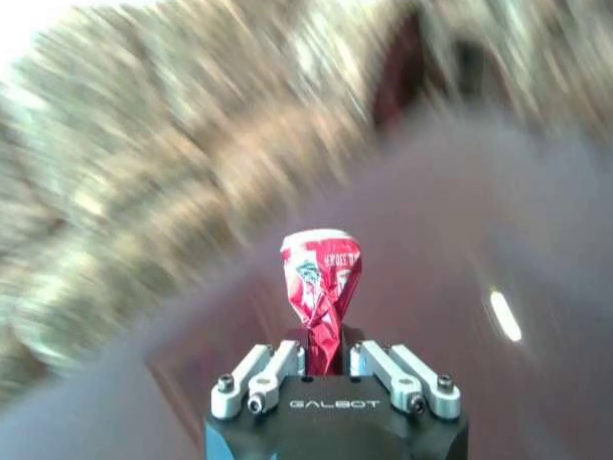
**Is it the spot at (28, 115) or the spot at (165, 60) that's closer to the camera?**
the spot at (28, 115)

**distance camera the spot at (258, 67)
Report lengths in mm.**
1164 mm

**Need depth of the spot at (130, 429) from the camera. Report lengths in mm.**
331 mm

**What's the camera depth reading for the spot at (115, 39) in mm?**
1026 mm

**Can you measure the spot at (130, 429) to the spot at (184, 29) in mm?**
1059 mm

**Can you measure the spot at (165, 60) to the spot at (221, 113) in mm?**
217 mm

